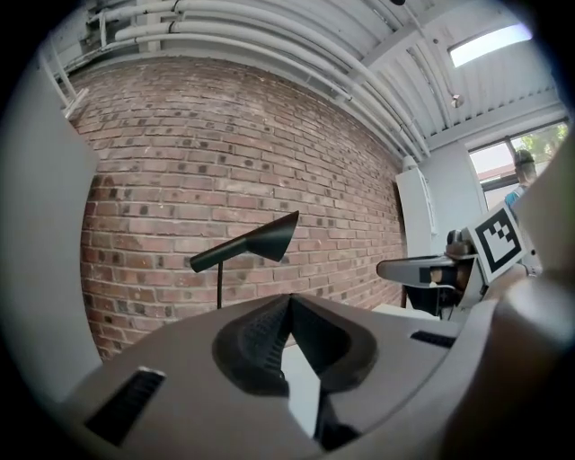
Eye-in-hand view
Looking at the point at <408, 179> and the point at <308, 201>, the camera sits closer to the point at <308, 201>.
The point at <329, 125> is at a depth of 0.876 m.
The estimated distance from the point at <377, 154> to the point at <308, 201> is 1.268 m.
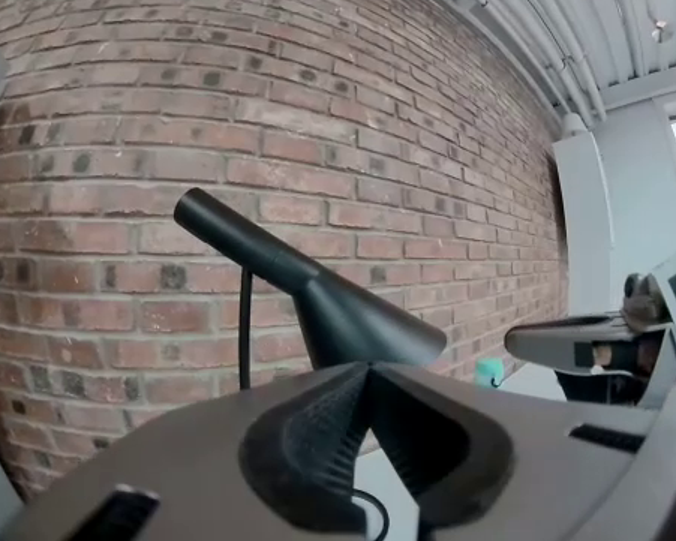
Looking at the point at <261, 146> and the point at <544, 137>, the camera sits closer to the point at <261, 146>.
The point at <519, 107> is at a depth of 0.859 m.
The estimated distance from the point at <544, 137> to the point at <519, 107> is 0.447 m.
